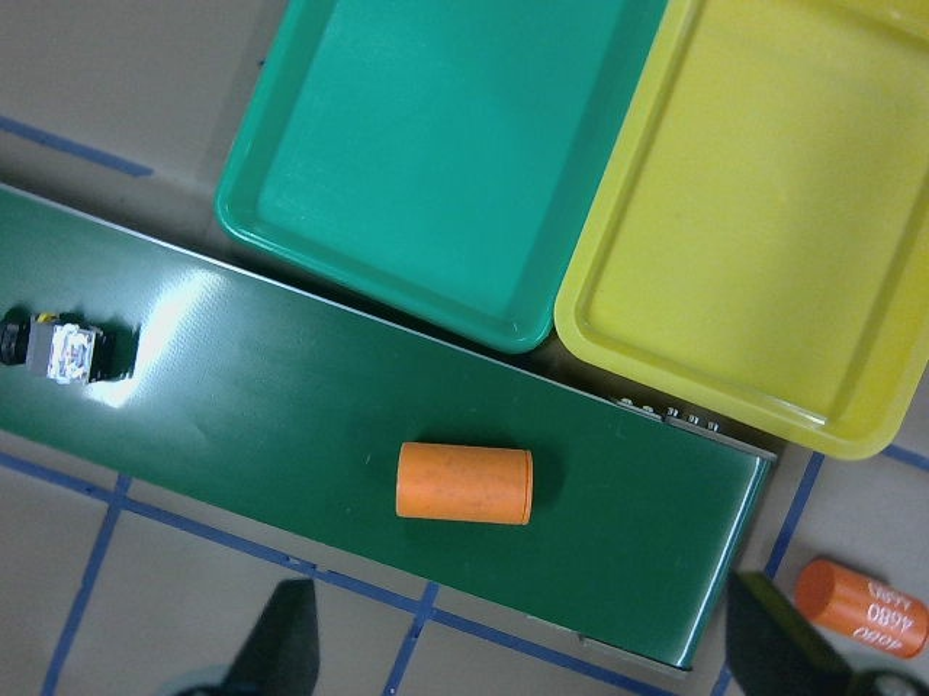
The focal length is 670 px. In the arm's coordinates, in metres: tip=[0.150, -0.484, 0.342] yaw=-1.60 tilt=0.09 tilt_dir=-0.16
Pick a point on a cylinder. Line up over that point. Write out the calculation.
Cylinder: pixel (446, 482)
Going straight down, the gripper lands at: (482, 436)
Offset right in the image ≈ -0.023 m
Offset up in the image ≈ -0.025 m
Image right, in the arm's axes = (cos(yaw), sin(yaw)) = (cos(-1.60), sin(-1.60)) = (-0.029, -1.000)
Image up, in the arm's axes = (-sin(yaw), cos(yaw)) = (1.000, -0.029)
Move = offset right × image right + offset up × image up = -0.023 × (-0.029, -1.000) + (-0.025) × (1.000, -0.029) = (-0.024, 0.024) m
Target = tip + move = (0.150, -0.484) + (-0.024, 0.024) = (0.126, -0.460) m
Distance to move = √((-0.024)² + 0.024²) = 0.034 m
Lined up already (within 0.02 m)? 0.034 ≥ 0.02, so no
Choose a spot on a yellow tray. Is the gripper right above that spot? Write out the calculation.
Yellow tray: pixel (746, 279)
Going straight down, the gripper lands at: (482, 436)
Offset right in the image ≈ 0.202 m
Offset up in the image ≈ 0.107 m
Image right, in the arm's axes = (cos(yaw), sin(yaw)) = (cos(-1.60), sin(-1.60)) = (-0.029, -1.000)
Image up, in the arm's axes = (-sin(yaw), cos(yaw)) = (1.000, -0.029)
Move = offset right × image right + offset up × image up = 0.202 × (-0.029, -1.000) + 0.107 × (1.000, -0.029) = (0.101, -0.205) m
Target = tip + move = (0.150, -0.484) + (0.101, -0.205) = (0.251, -0.689) m
Distance to move = √(0.101² + (-0.205)²) = 0.229 m
Lined up (within 0.02 m)? 0.229 ≥ 0.02, so no
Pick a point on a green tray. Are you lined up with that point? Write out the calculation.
Green tray: pixel (421, 152)
Going straight down, the gripper lands at: (482, 436)
Offset right in the image ≈ -0.041 m
Offset up in the image ≈ 0.202 m
Image right, in the arm's axes = (cos(yaw), sin(yaw)) = (cos(-1.60), sin(-1.60)) = (-0.029, -1.000)
Image up, in the arm's axes = (-sin(yaw), cos(yaw)) = (1.000, -0.029)
Move = offset right × image right + offset up × image up = -0.041 × (-0.029, -1.000) + 0.202 × (1.000, -0.029) = (0.203, 0.035) m
Target = tip + move = (0.150, -0.484) + (0.203, 0.035) = (0.353, -0.449) m
Distance to move = √(0.203² + 0.035²) = 0.206 m
Lined up (within 0.02 m)? 0.206 ≥ 0.02, so no
